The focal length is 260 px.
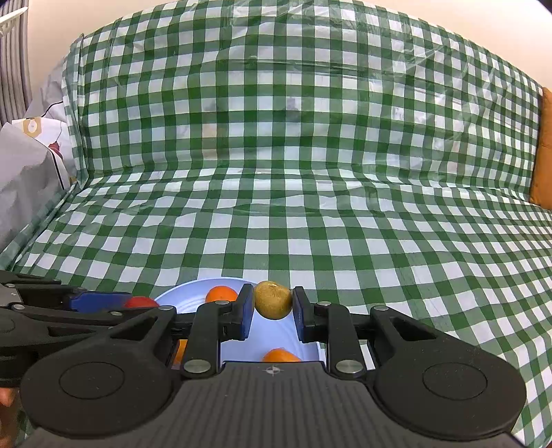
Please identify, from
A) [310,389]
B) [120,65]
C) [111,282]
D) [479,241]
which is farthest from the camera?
[120,65]

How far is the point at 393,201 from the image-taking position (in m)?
0.47

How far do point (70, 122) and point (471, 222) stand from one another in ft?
3.14

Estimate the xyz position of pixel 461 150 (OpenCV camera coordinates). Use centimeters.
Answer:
(49.2, -21.0, 51.9)

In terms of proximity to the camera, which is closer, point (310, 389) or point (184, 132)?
point (310, 389)

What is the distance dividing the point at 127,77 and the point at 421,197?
71.9 centimetres

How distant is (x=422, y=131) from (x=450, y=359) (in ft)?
2.03

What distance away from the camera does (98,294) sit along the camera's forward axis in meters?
0.16

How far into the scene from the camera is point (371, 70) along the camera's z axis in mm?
463

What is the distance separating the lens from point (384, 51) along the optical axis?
441mm

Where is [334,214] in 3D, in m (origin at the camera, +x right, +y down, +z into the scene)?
(0.105, -0.029, 0.437)

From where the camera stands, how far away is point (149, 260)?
1.158ft

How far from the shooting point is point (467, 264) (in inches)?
13.44

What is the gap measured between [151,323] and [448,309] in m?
0.35

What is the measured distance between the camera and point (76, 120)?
1.465 ft

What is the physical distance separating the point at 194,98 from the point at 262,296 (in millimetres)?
509

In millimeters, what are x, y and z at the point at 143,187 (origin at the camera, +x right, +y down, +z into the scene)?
(-280, -94, 503)

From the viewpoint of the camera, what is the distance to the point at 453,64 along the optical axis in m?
0.43

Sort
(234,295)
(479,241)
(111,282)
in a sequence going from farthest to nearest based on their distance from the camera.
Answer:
(479,241)
(111,282)
(234,295)

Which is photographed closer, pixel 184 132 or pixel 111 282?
pixel 111 282

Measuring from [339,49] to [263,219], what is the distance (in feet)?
1.35

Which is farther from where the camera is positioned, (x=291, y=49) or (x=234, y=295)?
(x=291, y=49)

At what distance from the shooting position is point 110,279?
0.32 metres
